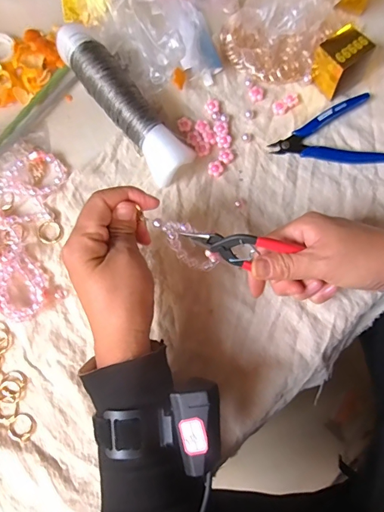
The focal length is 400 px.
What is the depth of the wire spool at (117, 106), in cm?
40.6
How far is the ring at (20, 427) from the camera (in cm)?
36.9
